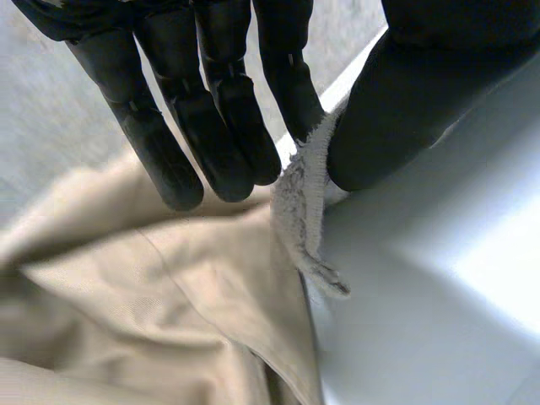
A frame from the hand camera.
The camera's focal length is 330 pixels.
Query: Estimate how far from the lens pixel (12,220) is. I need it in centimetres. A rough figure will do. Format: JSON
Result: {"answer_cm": 53}
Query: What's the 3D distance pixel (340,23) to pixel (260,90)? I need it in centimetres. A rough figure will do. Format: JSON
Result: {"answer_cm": 21}
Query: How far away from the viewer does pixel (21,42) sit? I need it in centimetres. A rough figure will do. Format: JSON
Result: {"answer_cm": 49}
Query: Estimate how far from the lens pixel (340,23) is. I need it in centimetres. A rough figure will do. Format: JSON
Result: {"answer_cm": 64}
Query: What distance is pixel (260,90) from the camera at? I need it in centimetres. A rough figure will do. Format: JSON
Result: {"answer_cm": 62}
